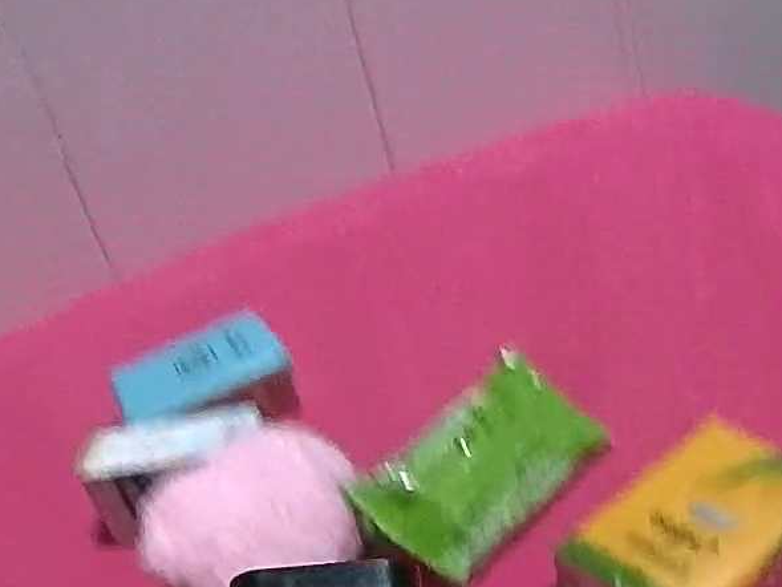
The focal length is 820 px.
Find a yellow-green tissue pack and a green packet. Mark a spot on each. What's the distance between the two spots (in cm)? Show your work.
Yellow-green tissue pack: at (691, 546), depth ≈ 20.1 cm
Green packet: at (474, 466), depth ≈ 26.1 cm
Difference in the image plane ≈ 5.3 cm
Depth difference = 26.1 - 20.1 = 6.0 cm
Total distance = sqrt(difference in the image plane^2 + depth difference^2) = sqrt(5.3^2 + 6.0^2) = 8.0 cm
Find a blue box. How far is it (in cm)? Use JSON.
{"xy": [199, 361], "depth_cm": 34.5}
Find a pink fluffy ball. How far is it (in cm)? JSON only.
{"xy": [242, 519], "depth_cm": 23.0}
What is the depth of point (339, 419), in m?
0.336
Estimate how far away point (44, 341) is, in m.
0.472
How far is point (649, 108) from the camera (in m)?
0.526
